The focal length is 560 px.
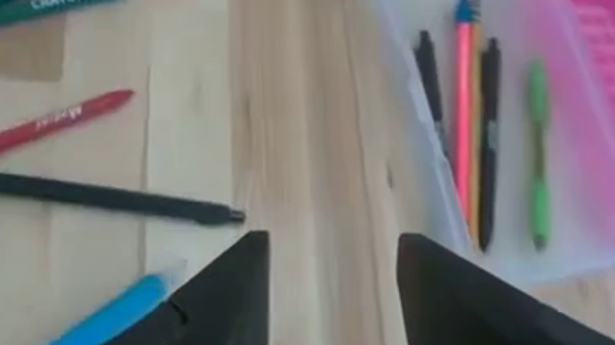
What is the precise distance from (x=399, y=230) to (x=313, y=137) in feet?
0.235

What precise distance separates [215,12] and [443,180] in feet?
0.520

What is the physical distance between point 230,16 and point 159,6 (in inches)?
1.60

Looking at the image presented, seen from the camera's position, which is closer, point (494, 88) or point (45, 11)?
point (45, 11)

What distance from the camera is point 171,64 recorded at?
29.9 centimetres

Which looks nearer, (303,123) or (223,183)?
(223,183)

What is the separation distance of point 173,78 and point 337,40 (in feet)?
0.349

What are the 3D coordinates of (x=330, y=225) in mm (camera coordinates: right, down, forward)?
(12, 28, 305)

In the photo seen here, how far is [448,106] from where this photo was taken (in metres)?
0.356

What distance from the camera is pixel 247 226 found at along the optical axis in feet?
0.942

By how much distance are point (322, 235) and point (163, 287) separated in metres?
0.089

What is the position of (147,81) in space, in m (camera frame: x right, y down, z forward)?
(-0.084, -0.048, 0.291)

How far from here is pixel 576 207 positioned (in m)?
0.365

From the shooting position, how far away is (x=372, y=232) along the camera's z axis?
0.312 metres

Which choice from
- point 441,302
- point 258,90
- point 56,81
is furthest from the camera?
point 258,90

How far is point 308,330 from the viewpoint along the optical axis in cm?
28.2

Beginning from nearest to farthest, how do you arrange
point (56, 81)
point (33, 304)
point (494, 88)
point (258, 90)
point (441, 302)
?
point (441, 302) < point (33, 304) < point (56, 81) < point (258, 90) < point (494, 88)

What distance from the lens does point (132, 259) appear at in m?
0.261

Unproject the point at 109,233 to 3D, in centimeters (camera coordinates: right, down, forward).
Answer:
(-9.3, 2.9, 26.1)

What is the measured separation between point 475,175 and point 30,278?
24.6 cm

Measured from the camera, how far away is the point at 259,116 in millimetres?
309

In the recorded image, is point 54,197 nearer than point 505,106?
Yes

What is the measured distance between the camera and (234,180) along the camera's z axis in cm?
29.2
